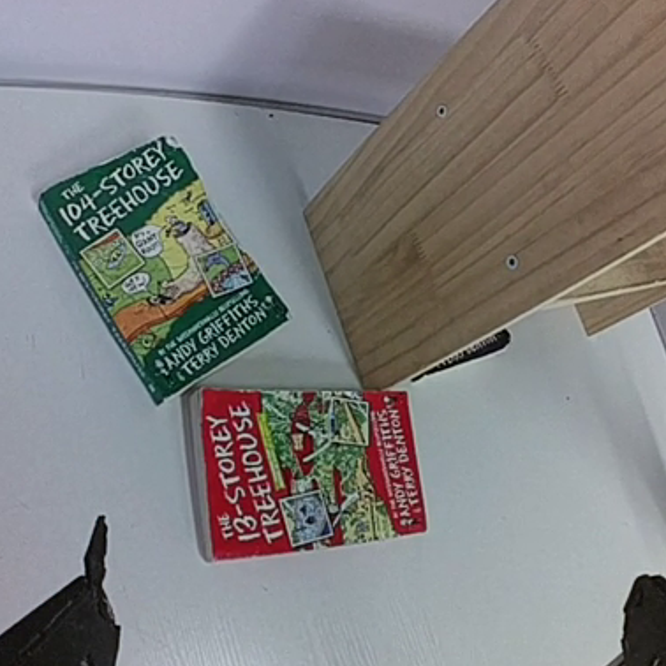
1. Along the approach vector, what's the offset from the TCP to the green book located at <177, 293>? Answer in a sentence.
Looking down the gripper's axis, the fingertips are behind the green book located at <177, 293> by 0.357 m.
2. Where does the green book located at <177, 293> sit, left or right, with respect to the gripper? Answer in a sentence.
Relative to my fingers, the green book located at <177, 293> is on my left.
